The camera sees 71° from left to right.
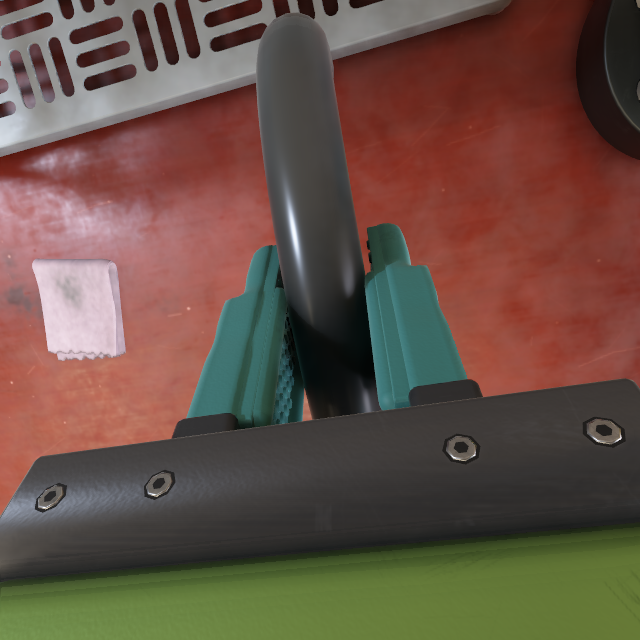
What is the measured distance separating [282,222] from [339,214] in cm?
1.5

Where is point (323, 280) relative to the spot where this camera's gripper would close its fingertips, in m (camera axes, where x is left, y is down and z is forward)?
(0.003, 0.007, -0.040)

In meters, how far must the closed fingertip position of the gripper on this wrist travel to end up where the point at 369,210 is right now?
0.27

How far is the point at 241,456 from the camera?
0.07 metres

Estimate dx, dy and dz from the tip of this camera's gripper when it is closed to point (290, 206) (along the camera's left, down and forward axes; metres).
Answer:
(0.012, -0.012, -0.039)

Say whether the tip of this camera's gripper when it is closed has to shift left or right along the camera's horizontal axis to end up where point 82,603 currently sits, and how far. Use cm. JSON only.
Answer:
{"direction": "left", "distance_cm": 3.2}

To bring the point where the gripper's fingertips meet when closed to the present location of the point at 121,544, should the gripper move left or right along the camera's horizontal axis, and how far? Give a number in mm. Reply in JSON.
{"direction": "left", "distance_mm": 30}

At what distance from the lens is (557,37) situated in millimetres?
359

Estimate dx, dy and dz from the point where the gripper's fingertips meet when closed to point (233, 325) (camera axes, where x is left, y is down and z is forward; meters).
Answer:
(0.026, 0.018, -0.040)

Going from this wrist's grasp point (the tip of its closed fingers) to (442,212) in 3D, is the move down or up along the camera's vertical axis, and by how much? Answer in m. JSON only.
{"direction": "up", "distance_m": 0.078}

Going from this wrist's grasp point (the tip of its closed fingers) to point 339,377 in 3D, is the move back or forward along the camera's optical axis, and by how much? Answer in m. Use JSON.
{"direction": "back", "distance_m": 0.035}

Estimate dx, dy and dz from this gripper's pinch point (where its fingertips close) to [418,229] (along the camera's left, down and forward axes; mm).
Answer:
(-84, -64, 249)

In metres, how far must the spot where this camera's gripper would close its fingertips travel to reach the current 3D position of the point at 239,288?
0.29

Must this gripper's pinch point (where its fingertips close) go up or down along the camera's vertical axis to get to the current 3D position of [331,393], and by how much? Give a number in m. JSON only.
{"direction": "down", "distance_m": 0.036}

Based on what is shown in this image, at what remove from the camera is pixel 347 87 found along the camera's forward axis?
1.257ft

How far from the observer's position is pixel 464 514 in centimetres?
5.3

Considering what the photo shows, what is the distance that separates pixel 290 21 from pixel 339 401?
11.0 cm

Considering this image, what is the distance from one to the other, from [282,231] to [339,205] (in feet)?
0.05

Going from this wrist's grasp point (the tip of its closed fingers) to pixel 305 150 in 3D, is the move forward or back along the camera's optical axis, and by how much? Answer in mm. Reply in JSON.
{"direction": "back", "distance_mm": 39}

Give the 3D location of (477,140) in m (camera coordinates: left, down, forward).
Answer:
(-0.134, -0.152, 0.381)
